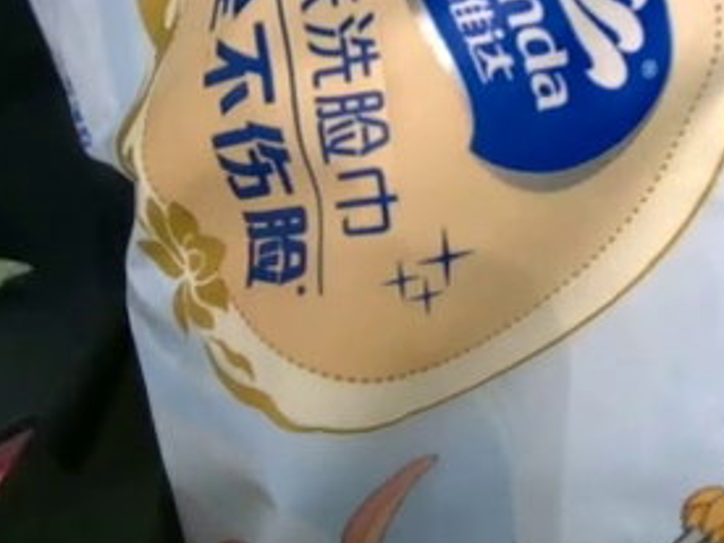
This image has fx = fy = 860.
The spot at pixel column 35, row 229 is at a depth of 332 millimetres.
The camera is separated from the spot at pixel column 35, row 300 by 316 millimetres.
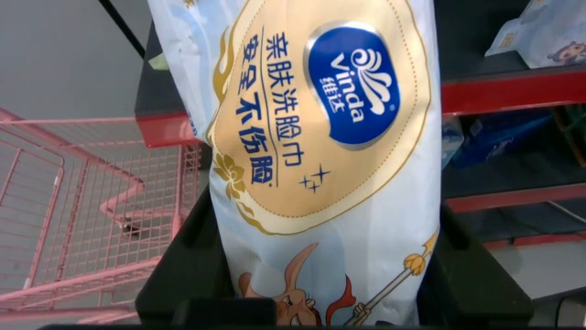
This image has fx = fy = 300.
The spot at pixel column 495, row 87 is at a depth of 345 millimetres.
The camera is separated from the spot at pixel column 502, row 224 by 1054 millimetres.
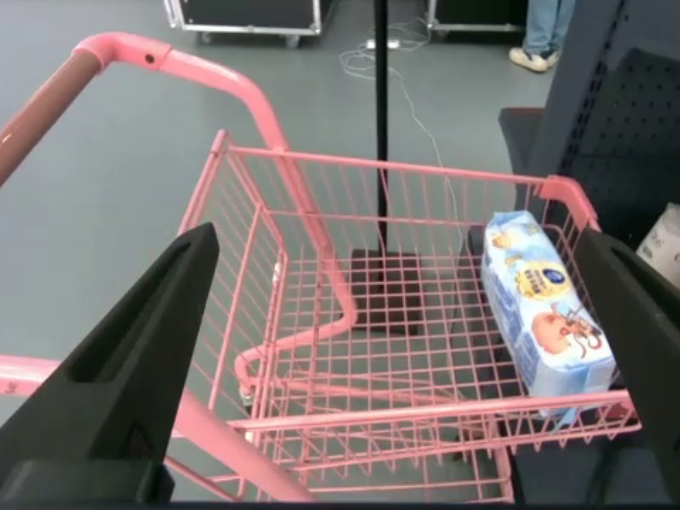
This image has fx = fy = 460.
The spot at pixel column 607, row 475 is at a depth of 892 millimetres.
The camera is separated from the cartoon-printed tissue pack near column 546, row 319 by 450 millimetres.
